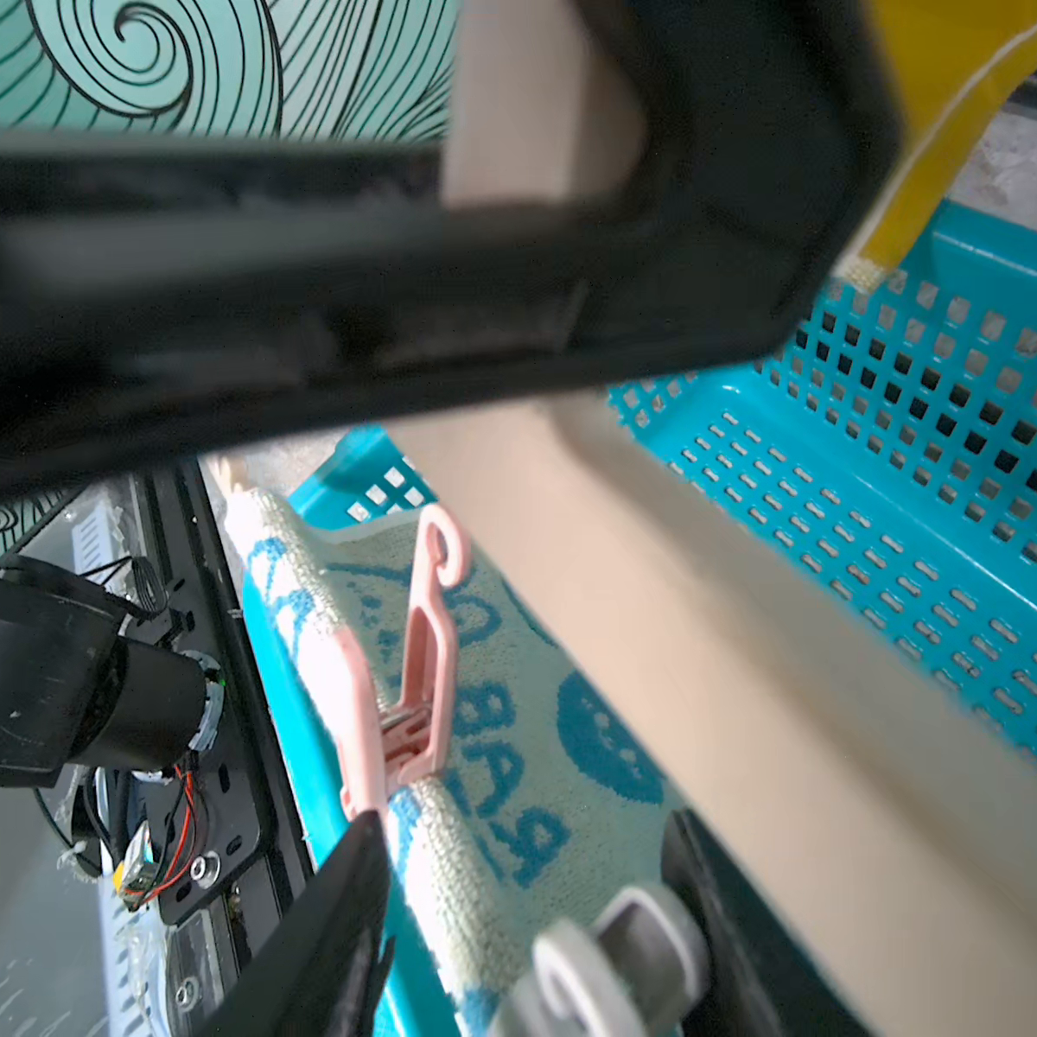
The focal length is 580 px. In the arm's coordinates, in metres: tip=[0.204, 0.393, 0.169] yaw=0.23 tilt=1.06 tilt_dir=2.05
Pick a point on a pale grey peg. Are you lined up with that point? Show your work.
Pale grey peg: pixel (612, 951)
Going straight down, the gripper lands at: (685, 873)
Offset right in the image ≈ 0.020 m, after correcting for the viewing angle (in raw pixels, the point is left of the landing spot)
Offset up in the image ≈ -0.011 m
Image right, in the arm's axes = (cos(yaw), sin(yaw)) = (cos(0.23), sin(0.23)) = (0.974, 0.228)
Image up, in the arm's axes = (-sin(yaw), cos(yaw)) = (-0.228, 0.974)
Move = offset right × image right + offset up × image up = 0.020 × (0.974, 0.228) + (-0.011) × (-0.228, 0.974) = (0.022, -0.006) m
Goal = tip + move = (0.204, 0.393) + (0.022, -0.006) = (0.226, 0.387) m
Distance to move = √(0.022² + (-0.006)²) = 0.023 m
Lined up (within 0.02 m)? 0.023 ≥ 0.02, so no
